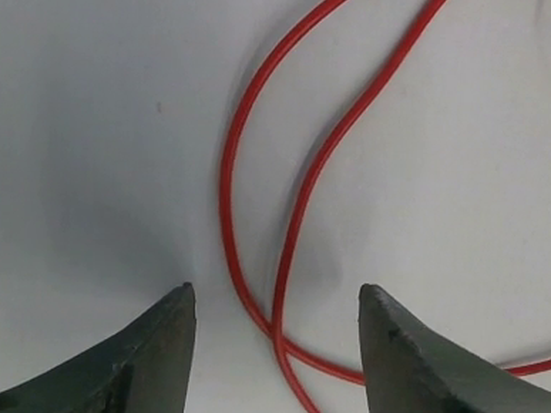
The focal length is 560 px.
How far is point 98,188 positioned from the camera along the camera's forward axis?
139 millimetres

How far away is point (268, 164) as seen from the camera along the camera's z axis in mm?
147

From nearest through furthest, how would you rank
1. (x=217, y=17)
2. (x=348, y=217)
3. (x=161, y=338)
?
1. (x=161, y=338)
2. (x=217, y=17)
3. (x=348, y=217)

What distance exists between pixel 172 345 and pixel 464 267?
97 millimetres

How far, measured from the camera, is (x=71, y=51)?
0.130 metres

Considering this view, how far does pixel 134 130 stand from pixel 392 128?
68 millimetres

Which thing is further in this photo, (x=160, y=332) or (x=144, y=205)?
(x=144, y=205)

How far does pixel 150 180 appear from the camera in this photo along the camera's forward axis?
141 mm

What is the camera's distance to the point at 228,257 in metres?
0.148

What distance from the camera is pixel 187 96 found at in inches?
5.44

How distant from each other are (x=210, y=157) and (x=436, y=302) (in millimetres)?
84

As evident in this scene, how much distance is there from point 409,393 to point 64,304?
95 mm

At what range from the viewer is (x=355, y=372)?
0.554 feet

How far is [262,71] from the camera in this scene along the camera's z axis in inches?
5.45

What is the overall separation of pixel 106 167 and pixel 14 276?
1.43 inches

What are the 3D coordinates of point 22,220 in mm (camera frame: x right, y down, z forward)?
(-62, 3, 136)

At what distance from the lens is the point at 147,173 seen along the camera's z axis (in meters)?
0.141

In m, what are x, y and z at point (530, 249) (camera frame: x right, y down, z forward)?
(0.081, 0.014, 0.174)

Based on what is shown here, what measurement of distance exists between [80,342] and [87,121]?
2.31 inches

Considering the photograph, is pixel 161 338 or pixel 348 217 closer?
pixel 161 338

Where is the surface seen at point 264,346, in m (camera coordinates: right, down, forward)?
(-0.003, 0.041, 0.161)

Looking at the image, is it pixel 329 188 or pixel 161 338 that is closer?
pixel 161 338

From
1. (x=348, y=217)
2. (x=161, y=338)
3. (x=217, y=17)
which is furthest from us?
(x=348, y=217)
